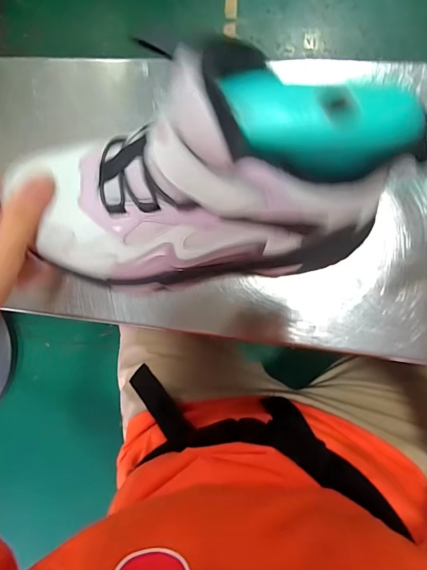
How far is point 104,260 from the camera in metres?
0.25

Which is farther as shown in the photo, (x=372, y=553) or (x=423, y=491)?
(x=423, y=491)

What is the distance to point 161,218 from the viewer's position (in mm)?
224

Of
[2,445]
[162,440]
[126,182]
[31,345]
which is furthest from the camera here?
[31,345]

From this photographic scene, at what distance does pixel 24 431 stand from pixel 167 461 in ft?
2.23

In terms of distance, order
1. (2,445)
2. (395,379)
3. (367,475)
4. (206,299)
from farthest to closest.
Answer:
(2,445)
(395,379)
(367,475)
(206,299)

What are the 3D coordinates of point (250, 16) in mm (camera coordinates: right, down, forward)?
(35, -255, 350)

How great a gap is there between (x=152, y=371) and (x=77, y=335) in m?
0.70

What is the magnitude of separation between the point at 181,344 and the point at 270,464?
223 mm

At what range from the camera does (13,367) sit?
1120mm

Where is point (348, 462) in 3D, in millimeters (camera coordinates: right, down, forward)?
(129, 169, 389)

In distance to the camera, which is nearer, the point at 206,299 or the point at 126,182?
the point at 126,182

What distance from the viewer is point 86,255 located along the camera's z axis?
25.3 cm

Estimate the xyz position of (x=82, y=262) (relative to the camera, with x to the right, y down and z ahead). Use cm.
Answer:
(-9.0, -1.6, 25.8)

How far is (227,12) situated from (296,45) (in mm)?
74

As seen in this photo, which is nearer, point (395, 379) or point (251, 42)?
point (251, 42)

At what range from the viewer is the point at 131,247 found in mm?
245

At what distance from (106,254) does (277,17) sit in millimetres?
284

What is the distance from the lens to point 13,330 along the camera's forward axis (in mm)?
1103

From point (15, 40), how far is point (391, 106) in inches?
15.23

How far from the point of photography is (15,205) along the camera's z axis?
9.15 inches

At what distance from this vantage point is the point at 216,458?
1.166 feet

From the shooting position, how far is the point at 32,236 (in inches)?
9.63
